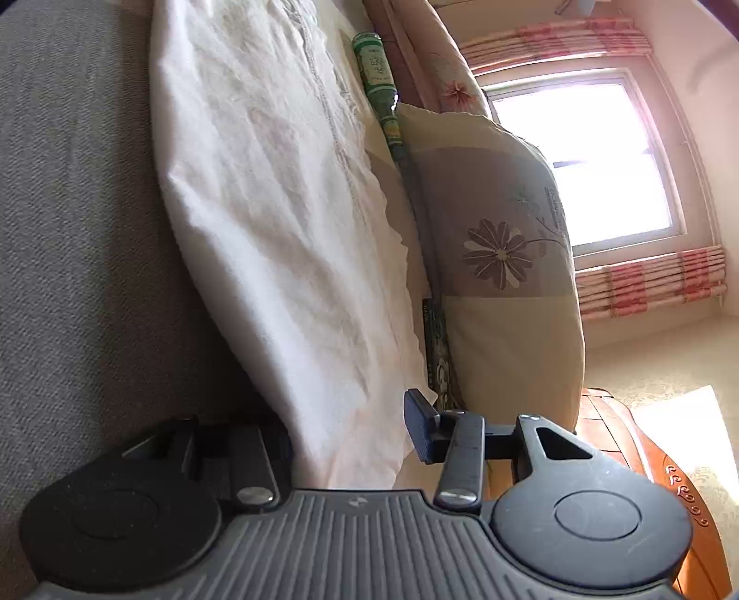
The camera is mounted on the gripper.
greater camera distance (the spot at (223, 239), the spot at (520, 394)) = the spot at (520, 394)
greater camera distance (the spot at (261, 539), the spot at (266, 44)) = the spot at (266, 44)
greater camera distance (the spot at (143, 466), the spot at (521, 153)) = the spot at (521, 153)
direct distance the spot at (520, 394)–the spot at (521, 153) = 40.0cm
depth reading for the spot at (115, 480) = 5.1cm
